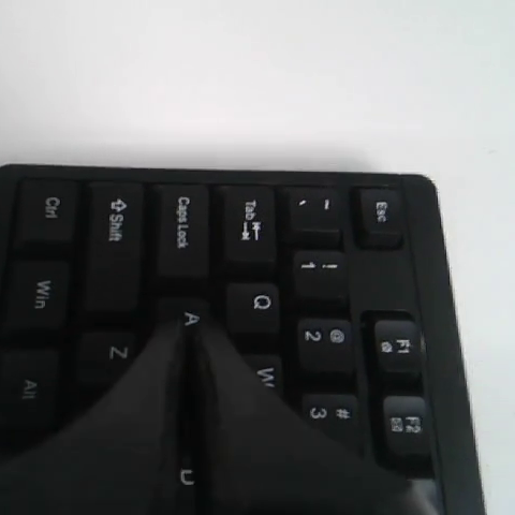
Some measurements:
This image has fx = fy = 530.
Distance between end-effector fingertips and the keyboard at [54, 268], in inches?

1.9 in

